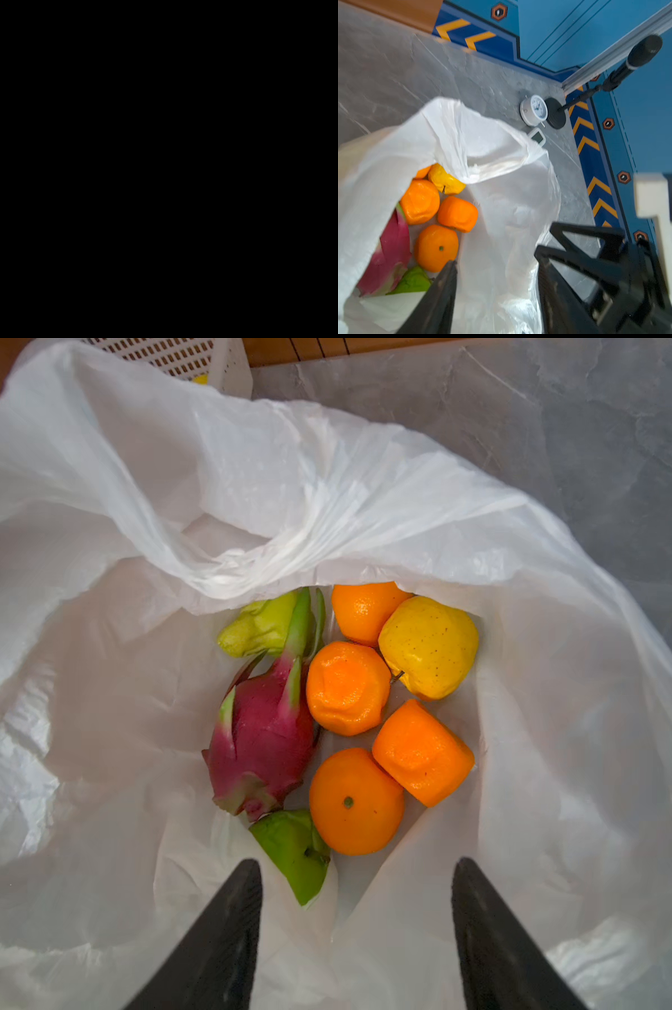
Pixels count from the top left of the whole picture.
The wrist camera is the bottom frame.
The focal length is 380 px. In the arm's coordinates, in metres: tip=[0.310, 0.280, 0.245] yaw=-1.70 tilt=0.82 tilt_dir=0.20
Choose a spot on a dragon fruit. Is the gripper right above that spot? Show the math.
Dragon fruit: at (263, 738)
Spot straight below the gripper: (448, 814)
Offset right in the image ≈ -0.126 m
Offset up in the image ≈ 0.053 m
Image right, in the arm's axes = (cos(yaw), sin(yaw)) = (cos(-1.70), sin(-1.70)) = (-0.129, -0.992)
Image up, in the arm's axes = (-sin(yaw), cos(yaw)) = (0.992, -0.129)
Move = offset right * image right + offset up * image up = -0.126 * (-0.129, -0.992) + 0.053 * (0.992, -0.129) = (0.069, 0.118) m
New position = tip + move = (0.310, 0.280) + (0.069, 0.118) = (0.379, 0.398) m
Distance to move = sqrt(0.069^2 + 0.118^2) = 0.137 m
Lined up (within 0.02 m)? 0.137 >= 0.02, so no
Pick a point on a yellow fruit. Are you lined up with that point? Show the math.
Yellow fruit: at (428, 645)
Spot straight below the gripper: (448, 814)
Offset right in the image ≈ 0.002 m
Offset up in the image ≈ 0.112 m
Image right, in the arm's axes = (cos(yaw), sin(yaw)) = (cos(-1.70), sin(-1.70)) = (-0.129, -0.992)
Image up, in the arm's axes = (-sin(yaw), cos(yaw)) = (0.992, -0.129)
Move = offset right * image right + offset up * image up = 0.002 * (-0.129, -0.992) + 0.112 * (0.992, -0.129) = (0.111, -0.016) m
New position = tip + move = (0.310, 0.280) + (0.111, -0.016) = (0.421, 0.264) m
Distance to move = sqrt(0.111^2 + (-0.016)^2) = 0.112 m
Lined up (within 0.02 m)? 0.112 >= 0.02, so no
